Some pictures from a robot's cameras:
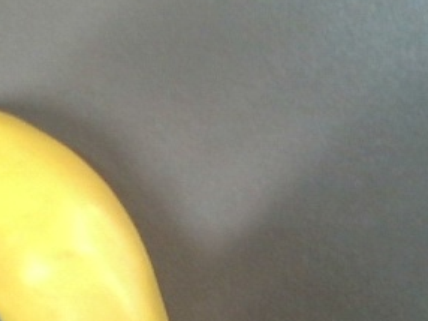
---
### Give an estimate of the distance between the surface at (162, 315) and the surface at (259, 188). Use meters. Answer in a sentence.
The surface at (162, 315) and the surface at (259, 188) are 0.047 m apart.

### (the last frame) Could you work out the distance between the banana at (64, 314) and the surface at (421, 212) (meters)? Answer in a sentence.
A string stretched from the banana at (64, 314) to the surface at (421, 212) would measure 0.098 m.

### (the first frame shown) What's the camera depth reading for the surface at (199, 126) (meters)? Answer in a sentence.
The surface at (199, 126) lies at roughly 0.160 m from the camera.

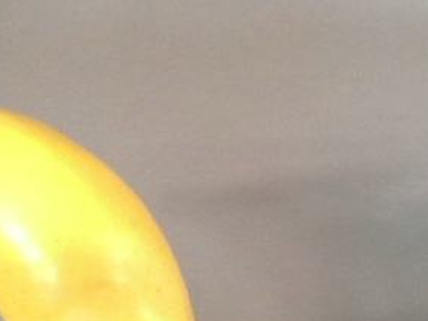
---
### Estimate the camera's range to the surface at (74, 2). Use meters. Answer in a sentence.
From the look of it, the surface at (74, 2) is 0.386 m from the camera.

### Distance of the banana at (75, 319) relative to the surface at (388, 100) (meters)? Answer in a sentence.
From the surface at (388, 100) to the banana at (75, 319) it is 0.304 m.

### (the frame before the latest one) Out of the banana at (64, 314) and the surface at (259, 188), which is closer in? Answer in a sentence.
When the banana at (64, 314) and the surface at (259, 188) are compared by distance to the camera, the closer is the banana at (64, 314).

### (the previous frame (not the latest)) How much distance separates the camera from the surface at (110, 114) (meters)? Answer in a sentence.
The surface at (110, 114) has a depth from the camera of 0.160 m.

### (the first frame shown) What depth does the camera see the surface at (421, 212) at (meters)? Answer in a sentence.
The surface at (421, 212) has a depth from the camera of 0.160 m.

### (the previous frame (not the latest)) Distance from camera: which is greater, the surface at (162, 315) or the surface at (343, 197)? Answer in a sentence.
For the surface at (162, 315) versus the surface at (343, 197), the deeper object is the surface at (343, 197).

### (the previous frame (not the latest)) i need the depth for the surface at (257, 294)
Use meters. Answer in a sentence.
Along the camera's viewing axis, the surface at (257, 294) is 0.157 m out.

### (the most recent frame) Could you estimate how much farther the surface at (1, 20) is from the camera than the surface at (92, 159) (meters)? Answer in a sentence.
The depth gap between the surface at (92, 159) and the farther surface at (1, 20) is 0.259 m.

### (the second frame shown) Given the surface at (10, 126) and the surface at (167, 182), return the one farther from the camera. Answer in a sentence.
Between the surface at (167, 182) and the surface at (10, 126), the one that lies farther from the camera is the surface at (167, 182).

